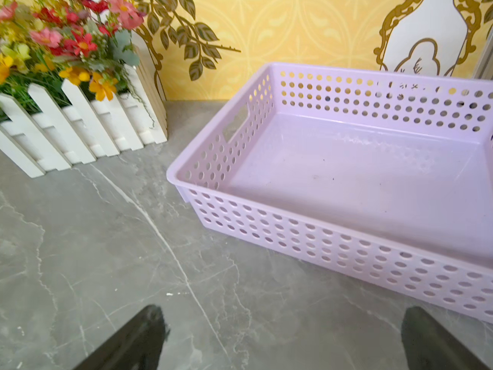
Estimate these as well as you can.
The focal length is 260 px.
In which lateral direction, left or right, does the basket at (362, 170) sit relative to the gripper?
right
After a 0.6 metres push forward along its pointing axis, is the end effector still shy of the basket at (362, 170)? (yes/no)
no
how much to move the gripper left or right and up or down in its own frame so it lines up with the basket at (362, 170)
0.114 metres right; 0.068 metres down
